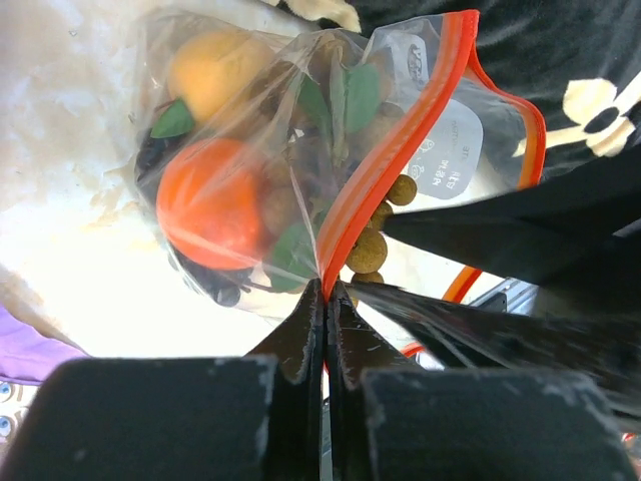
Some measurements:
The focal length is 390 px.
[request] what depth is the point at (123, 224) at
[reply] roughly 29.8 centimeters
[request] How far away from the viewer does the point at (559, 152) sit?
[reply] roughly 45.8 centimeters
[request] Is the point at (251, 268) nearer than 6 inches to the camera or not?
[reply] no
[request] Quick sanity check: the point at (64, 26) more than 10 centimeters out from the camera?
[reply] yes
